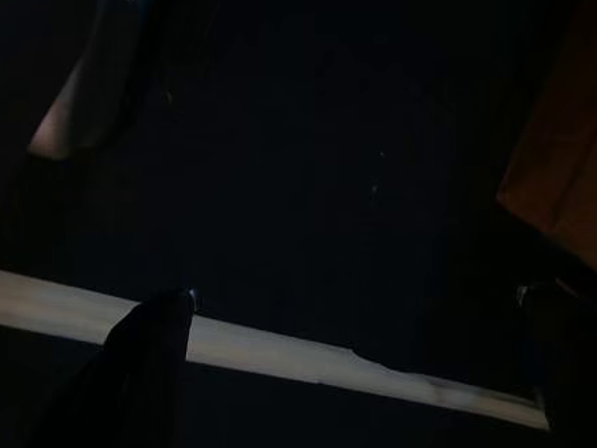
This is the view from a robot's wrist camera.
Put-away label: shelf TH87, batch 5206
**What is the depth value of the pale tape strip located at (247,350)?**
40.2 centimeters

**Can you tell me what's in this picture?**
It's a very dark view of a black surface with a long pale strip running across the lower part, an orange-brown object at the right edge, a dim pale shape at the upper left, and dark gripper tips near the bottom.

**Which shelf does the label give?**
TH87

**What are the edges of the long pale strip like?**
Mostly straight, uneven in places

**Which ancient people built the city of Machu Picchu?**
The Inca built Machu Picchu.

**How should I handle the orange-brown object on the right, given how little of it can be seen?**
Get a clearer view, then grip gently

